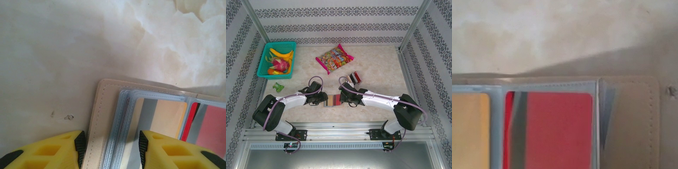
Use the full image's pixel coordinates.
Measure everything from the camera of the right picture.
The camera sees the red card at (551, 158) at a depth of 154 mm.
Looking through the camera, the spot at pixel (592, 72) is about 160 mm away.
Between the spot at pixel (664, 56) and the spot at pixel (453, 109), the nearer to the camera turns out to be the spot at pixel (664, 56).
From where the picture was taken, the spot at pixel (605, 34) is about 158 mm away.
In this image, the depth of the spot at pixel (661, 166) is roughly 144 mm.
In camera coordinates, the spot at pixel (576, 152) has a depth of 149 mm.
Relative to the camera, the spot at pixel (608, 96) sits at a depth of 154 mm.
